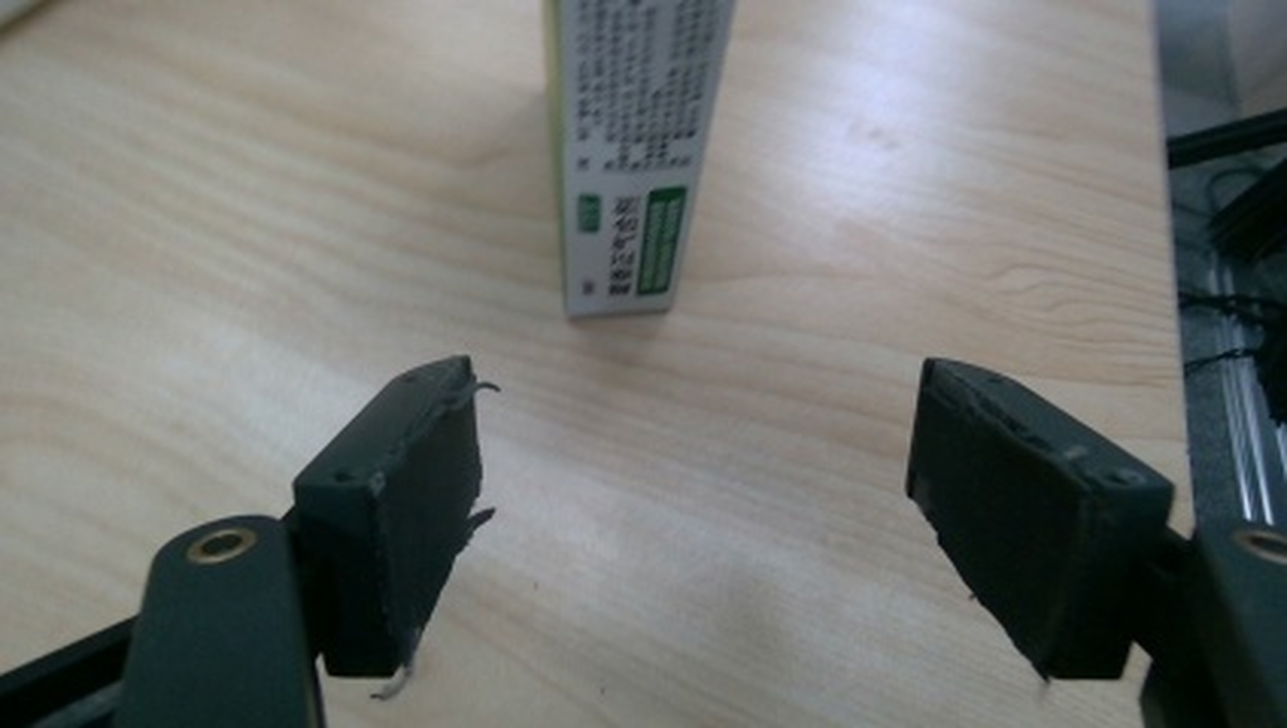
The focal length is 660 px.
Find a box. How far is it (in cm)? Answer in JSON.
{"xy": [635, 50], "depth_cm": 10.4}
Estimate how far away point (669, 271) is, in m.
0.155
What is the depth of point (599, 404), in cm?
15.5
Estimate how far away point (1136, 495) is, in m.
0.065
